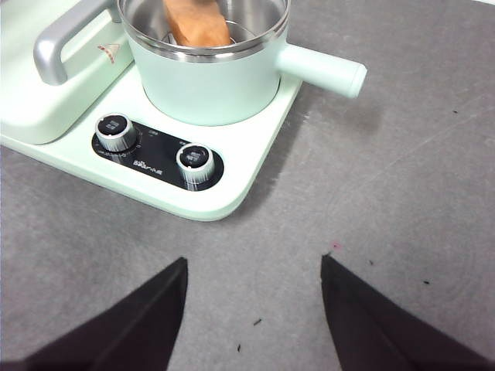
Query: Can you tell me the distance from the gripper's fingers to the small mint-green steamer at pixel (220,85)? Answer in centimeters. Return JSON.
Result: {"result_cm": 22.7}
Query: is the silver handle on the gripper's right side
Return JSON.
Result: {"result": false}
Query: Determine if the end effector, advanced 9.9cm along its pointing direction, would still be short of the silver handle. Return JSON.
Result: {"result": true}
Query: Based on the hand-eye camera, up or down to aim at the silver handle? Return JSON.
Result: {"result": "up"}
